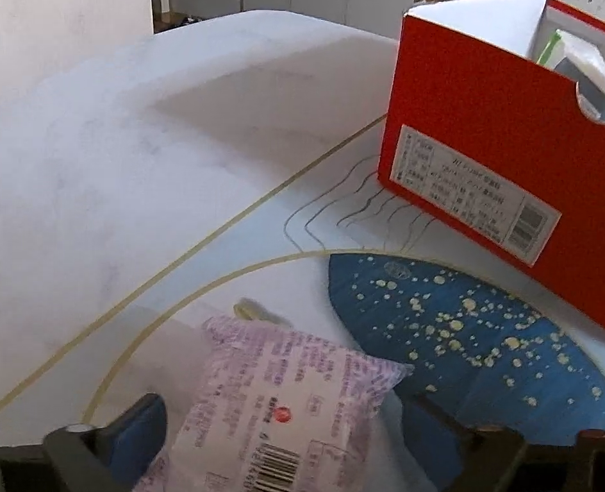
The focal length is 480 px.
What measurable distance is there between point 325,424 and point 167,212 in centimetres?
17.0

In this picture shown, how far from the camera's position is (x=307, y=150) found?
31.5 cm

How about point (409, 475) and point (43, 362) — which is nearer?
point (409, 475)

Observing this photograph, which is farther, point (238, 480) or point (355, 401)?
point (355, 401)

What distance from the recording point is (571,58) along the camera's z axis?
218mm

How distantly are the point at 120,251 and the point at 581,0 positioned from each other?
75.65 inches

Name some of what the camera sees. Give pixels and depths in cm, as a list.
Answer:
- red cardboard box [578, 194]: 20.3 cm
- glossy tabletop [33, 194]: 26.3 cm

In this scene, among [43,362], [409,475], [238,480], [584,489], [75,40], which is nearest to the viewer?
[584,489]

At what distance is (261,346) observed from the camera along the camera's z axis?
5.71 inches

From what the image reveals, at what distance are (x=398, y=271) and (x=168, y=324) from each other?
115mm

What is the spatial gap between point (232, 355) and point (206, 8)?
291.0 cm

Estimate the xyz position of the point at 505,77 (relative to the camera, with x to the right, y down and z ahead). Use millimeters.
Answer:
(96, -81, 203)

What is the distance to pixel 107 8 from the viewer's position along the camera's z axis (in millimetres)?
1033

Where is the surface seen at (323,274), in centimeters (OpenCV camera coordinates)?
(1.0, 1.4, 23.2)

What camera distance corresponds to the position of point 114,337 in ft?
0.640

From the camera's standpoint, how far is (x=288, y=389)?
133mm

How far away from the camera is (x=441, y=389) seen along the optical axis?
0.622 feet

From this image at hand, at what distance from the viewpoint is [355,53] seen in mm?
467
